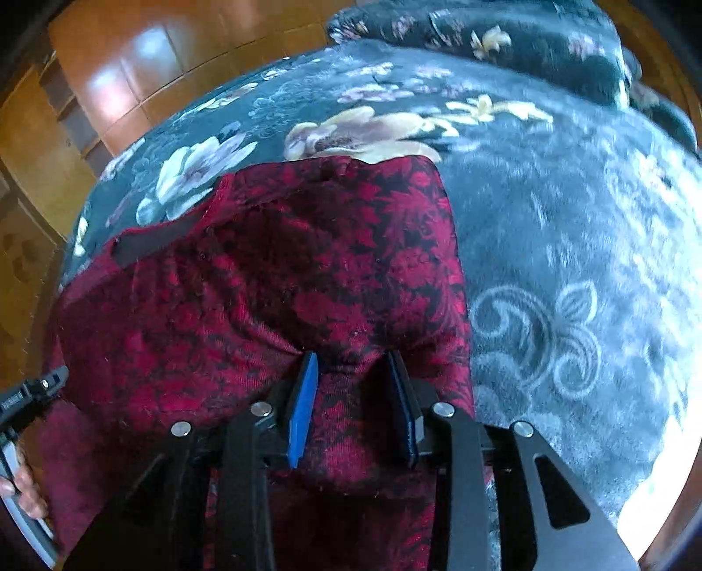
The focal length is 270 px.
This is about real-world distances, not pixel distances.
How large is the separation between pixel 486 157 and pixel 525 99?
0.251 m

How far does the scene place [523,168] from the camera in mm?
170

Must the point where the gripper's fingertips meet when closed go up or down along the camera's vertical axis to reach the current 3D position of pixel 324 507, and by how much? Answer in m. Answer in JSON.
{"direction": "down", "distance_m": 0.045}

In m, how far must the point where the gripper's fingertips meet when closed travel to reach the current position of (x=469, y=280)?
0.074

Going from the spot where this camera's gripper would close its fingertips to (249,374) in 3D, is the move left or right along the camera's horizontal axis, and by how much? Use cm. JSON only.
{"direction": "left", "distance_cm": 4.7}

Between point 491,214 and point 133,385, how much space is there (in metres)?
0.238

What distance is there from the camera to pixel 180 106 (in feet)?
3.955

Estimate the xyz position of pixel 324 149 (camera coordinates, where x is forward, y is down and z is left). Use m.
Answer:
(0.237, -0.141, 0.026)

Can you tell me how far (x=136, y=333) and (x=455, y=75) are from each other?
2.012 feet

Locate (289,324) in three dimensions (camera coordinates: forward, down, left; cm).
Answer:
(11.8, 1.4, 2.7)

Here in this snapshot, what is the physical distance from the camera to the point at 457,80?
340 millimetres

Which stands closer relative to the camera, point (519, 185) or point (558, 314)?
point (558, 314)

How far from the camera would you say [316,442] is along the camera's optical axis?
0.309ft

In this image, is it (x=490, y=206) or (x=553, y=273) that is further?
(x=490, y=206)

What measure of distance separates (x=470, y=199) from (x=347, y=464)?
0.168 meters

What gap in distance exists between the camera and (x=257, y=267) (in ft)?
0.419

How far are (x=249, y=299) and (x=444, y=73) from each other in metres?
0.563

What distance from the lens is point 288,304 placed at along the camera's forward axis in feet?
0.391

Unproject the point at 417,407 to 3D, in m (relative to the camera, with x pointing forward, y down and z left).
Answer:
(0.076, 0.035, -0.020)

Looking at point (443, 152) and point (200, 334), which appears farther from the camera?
point (443, 152)

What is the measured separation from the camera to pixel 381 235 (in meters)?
0.117

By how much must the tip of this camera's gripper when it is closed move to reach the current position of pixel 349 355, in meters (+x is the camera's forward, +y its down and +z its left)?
(-0.018, -0.010, 0.002)

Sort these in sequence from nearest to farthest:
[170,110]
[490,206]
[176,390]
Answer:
[176,390] < [490,206] < [170,110]

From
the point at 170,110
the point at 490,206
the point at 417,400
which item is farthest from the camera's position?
the point at 170,110

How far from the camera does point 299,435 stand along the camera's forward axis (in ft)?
0.244

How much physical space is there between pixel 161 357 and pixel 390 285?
0.411ft

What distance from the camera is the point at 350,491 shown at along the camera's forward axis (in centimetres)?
8.1
